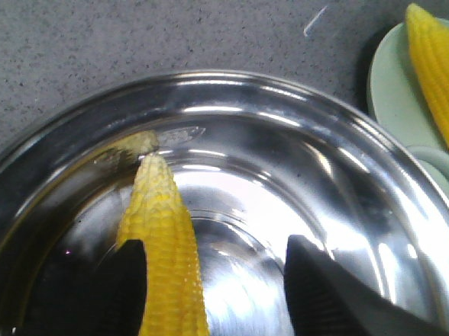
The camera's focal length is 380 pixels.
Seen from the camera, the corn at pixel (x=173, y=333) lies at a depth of 0.173 m.
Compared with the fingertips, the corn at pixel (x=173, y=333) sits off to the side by 0.018 m left.
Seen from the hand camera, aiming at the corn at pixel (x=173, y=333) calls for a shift down.
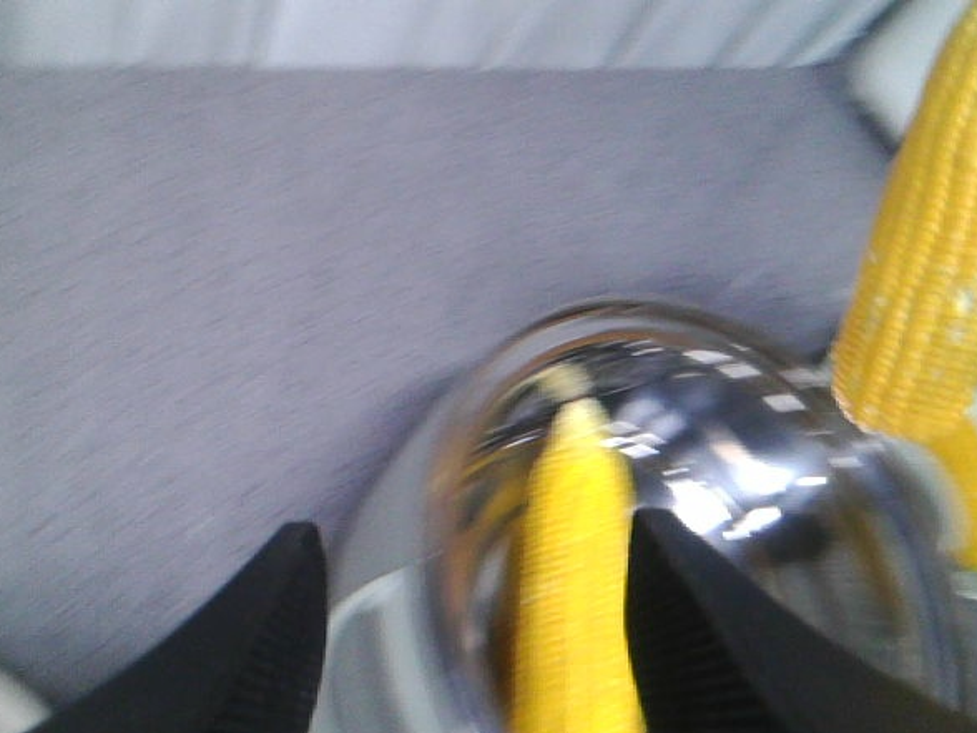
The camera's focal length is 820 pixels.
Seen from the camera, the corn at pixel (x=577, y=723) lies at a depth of 0.297 m.
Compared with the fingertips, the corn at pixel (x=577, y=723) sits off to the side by 0.039 m right.
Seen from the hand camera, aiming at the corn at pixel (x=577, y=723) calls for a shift down.
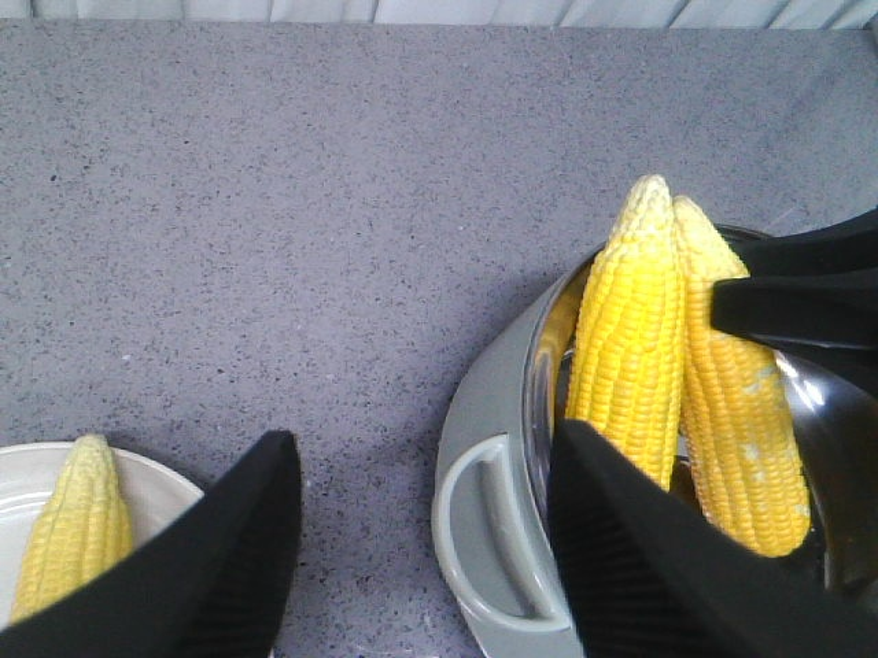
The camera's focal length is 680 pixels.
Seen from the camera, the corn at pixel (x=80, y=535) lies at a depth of 0.283 m.
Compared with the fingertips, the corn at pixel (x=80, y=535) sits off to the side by 0.139 m left.
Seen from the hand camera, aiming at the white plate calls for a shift down.
